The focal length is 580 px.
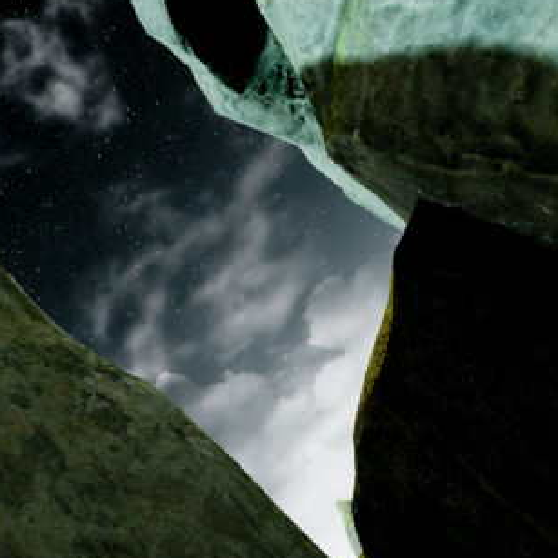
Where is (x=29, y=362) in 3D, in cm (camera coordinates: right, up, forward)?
(-88, -29, 200)

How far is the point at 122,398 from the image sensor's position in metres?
2.12

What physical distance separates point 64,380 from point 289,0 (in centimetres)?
156

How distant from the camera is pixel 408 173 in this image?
6.07ft

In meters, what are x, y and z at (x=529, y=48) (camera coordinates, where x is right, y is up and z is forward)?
(0.58, 0.55, 1.41)

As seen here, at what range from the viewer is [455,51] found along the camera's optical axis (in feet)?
5.07

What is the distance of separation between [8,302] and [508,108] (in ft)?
6.68

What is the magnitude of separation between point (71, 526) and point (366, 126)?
1.37 metres

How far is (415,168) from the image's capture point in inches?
69.7

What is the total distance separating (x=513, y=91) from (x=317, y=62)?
0.73m

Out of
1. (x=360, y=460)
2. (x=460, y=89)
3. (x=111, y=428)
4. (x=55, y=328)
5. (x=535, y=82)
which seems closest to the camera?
(x=535, y=82)

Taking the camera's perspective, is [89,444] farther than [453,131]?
Yes

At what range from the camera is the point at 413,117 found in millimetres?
1671

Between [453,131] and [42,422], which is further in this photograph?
[42,422]

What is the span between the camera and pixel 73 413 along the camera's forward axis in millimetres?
1879

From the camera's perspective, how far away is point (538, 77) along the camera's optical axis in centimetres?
141

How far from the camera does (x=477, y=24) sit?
1486 millimetres

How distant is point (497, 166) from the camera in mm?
1529

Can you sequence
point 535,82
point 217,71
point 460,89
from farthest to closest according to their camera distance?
1. point 217,71
2. point 460,89
3. point 535,82

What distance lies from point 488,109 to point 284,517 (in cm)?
145

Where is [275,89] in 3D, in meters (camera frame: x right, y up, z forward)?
(-0.03, 1.21, 3.61)

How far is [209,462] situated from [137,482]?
14.3 inches
